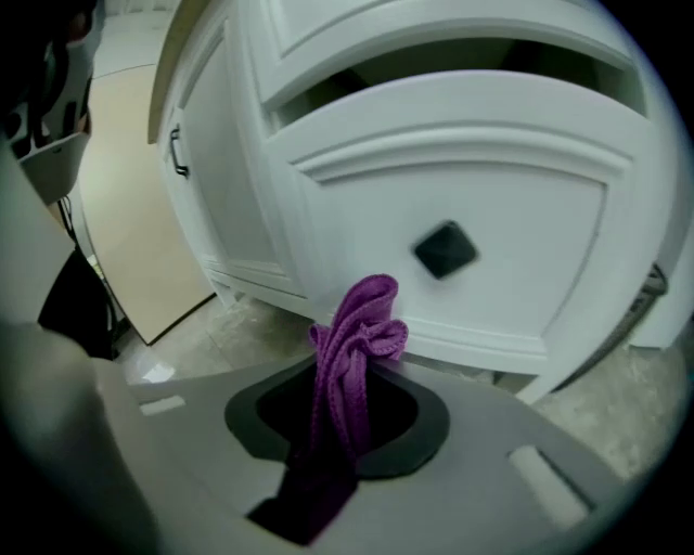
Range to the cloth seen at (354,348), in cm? approx. 9.1 centimeters
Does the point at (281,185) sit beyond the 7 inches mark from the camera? no
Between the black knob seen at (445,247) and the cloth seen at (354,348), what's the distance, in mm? approx. 82 millimeters
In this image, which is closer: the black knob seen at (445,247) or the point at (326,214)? the black knob seen at (445,247)
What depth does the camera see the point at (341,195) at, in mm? approx. 121 millimeters
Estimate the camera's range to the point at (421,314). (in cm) approx. 14.6 centimeters
